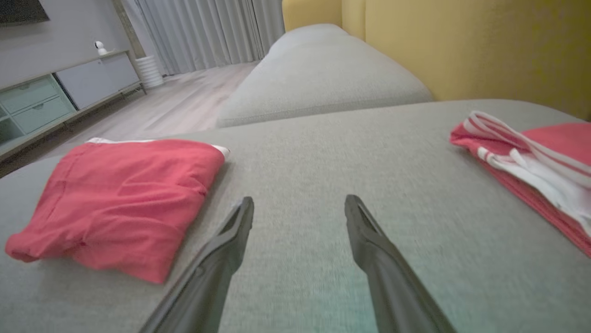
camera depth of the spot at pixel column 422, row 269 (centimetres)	14.3
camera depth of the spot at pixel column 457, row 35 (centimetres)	45.8
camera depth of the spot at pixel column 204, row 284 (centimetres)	6.5
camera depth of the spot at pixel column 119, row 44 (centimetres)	259.5
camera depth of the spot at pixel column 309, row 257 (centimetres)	16.1
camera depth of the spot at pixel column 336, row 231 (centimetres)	17.3
